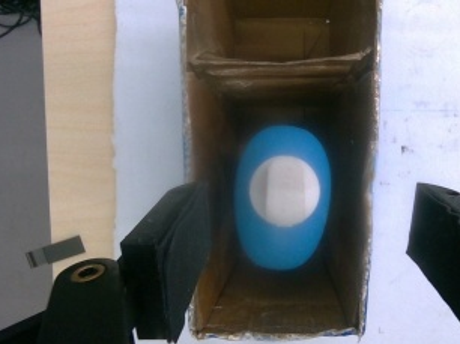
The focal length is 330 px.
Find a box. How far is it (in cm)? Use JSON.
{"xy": [281, 54], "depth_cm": 33.2}
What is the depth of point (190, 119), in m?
0.177
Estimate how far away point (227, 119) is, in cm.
27.4
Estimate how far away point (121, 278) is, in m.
0.065
